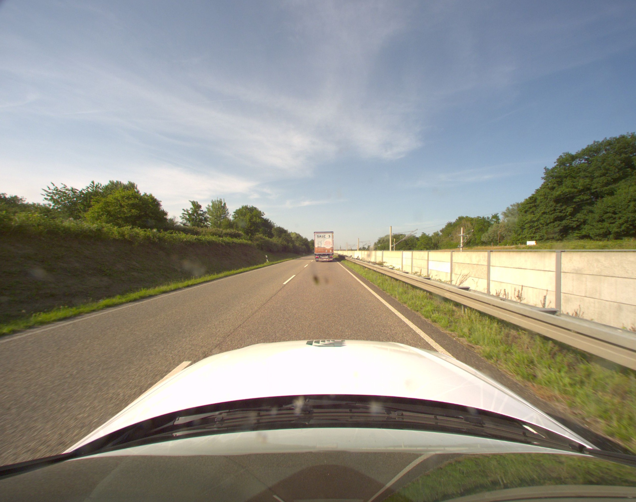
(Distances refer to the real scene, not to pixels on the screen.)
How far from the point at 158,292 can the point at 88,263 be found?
450 cm

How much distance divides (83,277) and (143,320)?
6.68m

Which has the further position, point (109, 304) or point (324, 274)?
point (324, 274)

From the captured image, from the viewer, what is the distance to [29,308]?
20.8 feet

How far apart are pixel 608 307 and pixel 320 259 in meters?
24.4

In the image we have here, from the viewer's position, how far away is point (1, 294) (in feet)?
22.0

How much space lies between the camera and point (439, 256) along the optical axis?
24.5 metres

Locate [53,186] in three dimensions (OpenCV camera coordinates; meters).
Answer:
(-44.19, -10.27, 39.04)

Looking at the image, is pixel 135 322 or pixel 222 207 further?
pixel 222 207

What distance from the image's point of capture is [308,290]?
9145mm

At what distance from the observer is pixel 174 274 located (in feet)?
46.7

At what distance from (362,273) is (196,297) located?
30.8 feet

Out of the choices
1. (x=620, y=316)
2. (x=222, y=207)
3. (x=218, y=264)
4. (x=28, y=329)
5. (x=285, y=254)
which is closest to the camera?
(x=28, y=329)

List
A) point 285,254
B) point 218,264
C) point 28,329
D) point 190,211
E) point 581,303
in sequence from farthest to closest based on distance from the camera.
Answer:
point 285,254
point 190,211
point 218,264
point 581,303
point 28,329

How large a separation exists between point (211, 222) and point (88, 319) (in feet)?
223

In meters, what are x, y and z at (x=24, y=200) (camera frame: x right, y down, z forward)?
(-71.21, -11.53, 56.86)

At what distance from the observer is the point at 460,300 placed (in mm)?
4976

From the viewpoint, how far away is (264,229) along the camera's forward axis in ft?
260

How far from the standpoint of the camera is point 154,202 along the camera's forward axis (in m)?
32.2

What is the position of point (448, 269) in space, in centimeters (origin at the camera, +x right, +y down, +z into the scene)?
(1199, 183, 2269)

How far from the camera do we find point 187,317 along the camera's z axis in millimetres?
5560

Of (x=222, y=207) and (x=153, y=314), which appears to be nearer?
(x=153, y=314)

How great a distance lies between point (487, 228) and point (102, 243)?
93.0 metres
